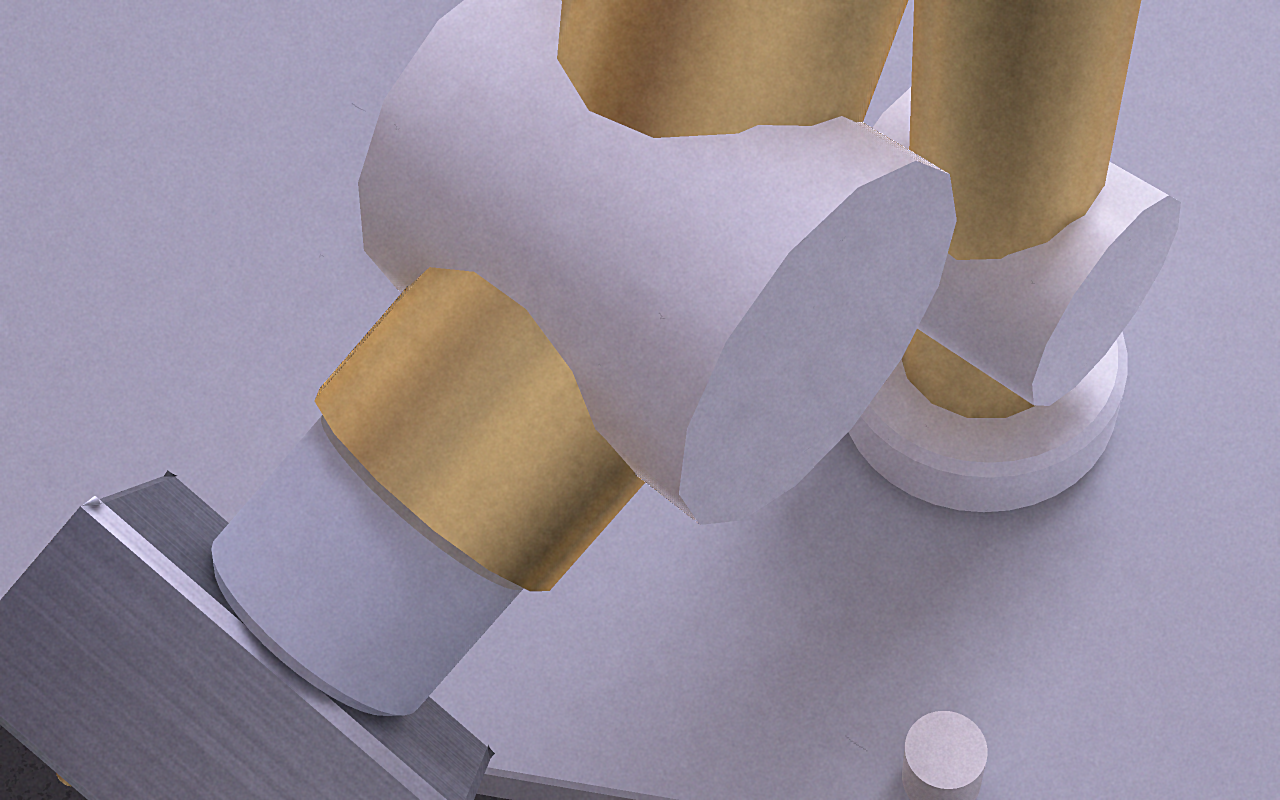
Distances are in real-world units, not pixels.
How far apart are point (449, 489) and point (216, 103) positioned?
0.529 meters

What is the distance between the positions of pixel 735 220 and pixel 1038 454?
34.4 cm

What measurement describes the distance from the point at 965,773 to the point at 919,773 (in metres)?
0.015

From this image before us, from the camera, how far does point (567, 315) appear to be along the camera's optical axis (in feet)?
0.992

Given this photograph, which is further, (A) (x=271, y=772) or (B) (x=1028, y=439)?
(B) (x=1028, y=439)

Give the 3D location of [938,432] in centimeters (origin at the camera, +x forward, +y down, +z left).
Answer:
(61.0, 1.2, -11.1)

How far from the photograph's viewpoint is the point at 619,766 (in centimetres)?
59.0

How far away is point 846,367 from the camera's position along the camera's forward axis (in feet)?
1.090

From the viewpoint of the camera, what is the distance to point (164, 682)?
320 millimetres

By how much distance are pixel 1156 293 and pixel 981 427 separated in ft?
0.395

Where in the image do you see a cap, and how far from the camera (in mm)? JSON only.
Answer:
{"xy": [944, 758], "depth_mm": 550}

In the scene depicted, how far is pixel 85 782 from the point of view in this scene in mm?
322

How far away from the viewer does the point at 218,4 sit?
82.2 cm

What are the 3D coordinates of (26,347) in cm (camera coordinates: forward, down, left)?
(71.9, -2.3, 26.9)

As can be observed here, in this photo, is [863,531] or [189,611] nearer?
[189,611]

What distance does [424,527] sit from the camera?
0.316 m

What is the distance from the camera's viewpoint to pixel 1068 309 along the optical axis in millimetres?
519

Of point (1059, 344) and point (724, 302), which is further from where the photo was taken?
point (1059, 344)
